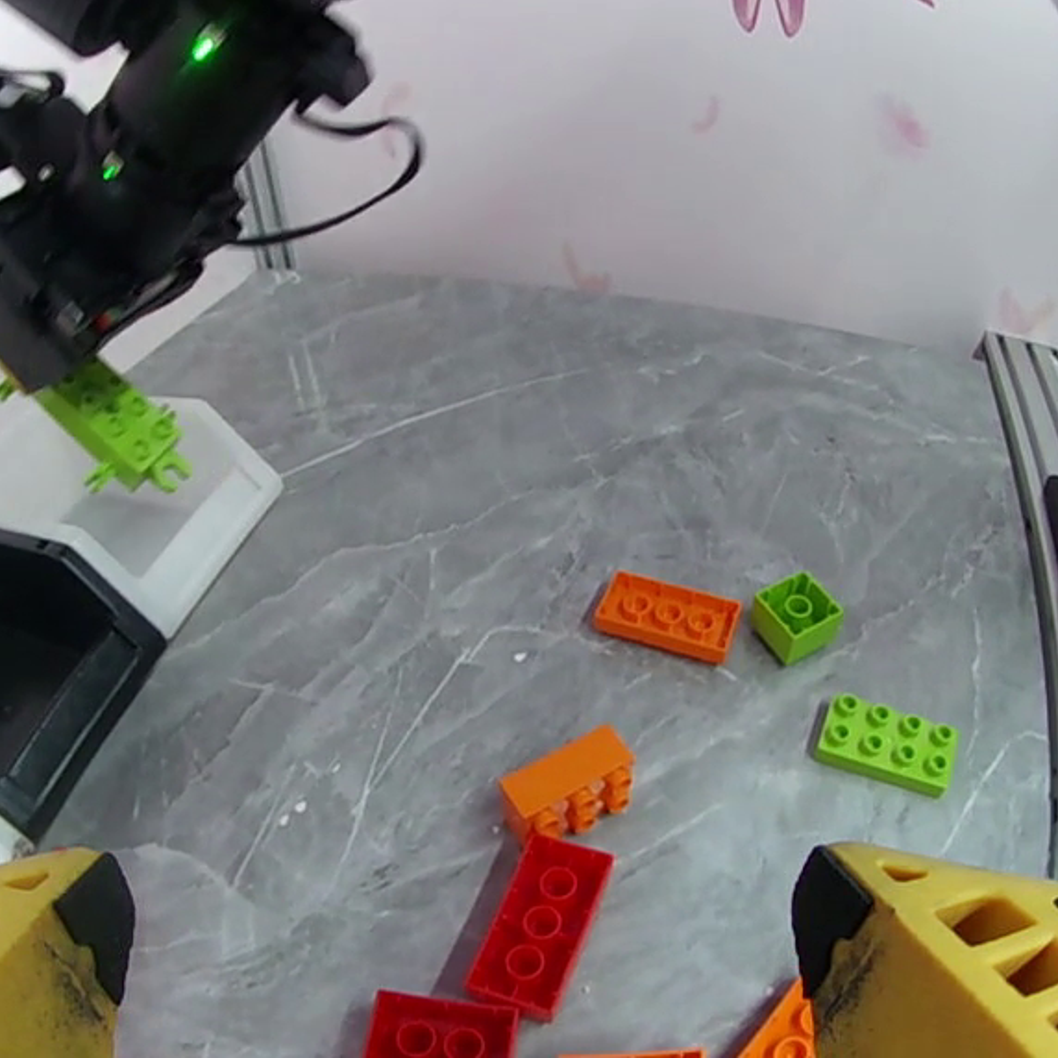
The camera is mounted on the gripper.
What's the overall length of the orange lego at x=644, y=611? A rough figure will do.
64 millimetres.

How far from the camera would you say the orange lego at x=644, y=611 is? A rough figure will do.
357 millimetres.

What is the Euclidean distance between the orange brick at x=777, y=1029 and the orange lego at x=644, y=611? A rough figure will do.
204 millimetres.

